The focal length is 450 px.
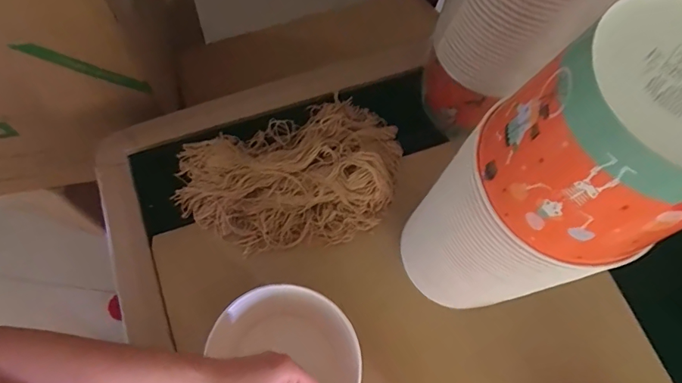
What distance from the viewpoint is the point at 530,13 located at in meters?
0.465

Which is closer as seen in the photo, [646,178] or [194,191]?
[646,178]

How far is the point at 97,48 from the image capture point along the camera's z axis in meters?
0.674

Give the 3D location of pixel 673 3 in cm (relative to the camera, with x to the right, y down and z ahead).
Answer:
(20.0, -11.3, 29.4)

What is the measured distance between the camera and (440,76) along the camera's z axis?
0.680 meters

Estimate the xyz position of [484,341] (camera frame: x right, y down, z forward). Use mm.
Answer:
(197, 210, 633)

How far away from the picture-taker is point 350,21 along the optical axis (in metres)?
1.194

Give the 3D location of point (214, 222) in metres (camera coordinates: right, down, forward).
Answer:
(-0.179, 0.044, 0.616)

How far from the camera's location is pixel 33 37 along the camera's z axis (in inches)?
24.02

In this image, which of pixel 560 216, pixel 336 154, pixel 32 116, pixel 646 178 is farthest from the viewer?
pixel 32 116

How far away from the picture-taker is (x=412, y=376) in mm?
632

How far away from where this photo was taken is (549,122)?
302 millimetres

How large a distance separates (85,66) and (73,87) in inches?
2.16

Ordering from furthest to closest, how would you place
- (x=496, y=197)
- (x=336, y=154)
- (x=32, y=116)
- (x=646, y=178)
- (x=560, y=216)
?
(x=32, y=116), (x=336, y=154), (x=496, y=197), (x=560, y=216), (x=646, y=178)

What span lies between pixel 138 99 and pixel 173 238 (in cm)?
26.6

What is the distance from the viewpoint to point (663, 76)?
11.11 inches

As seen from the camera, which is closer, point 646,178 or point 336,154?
point 646,178

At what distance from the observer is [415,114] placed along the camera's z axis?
73.5 cm

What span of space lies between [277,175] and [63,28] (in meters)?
0.367

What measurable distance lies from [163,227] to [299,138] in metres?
0.237

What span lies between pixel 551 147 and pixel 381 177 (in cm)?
31.7

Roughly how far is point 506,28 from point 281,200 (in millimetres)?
332

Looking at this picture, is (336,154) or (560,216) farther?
(336,154)
